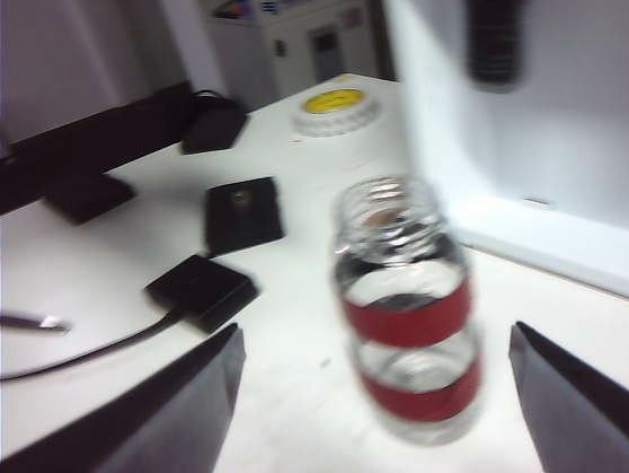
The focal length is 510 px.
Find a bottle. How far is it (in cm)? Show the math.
Position in the image: (401, 270)
Opposite edges: (349, 322), (471, 298)
Size in pixels = √((471 − 349)² + (322 − 298)²) = 124 px
Actual size ≈ 5.3 cm
Distance from the camera = focal length × actual size / size in pixels = 510 × 5.3 / 124 = 21.8 cm
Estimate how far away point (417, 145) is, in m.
0.358
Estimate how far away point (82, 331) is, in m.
0.380
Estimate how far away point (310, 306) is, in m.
0.357
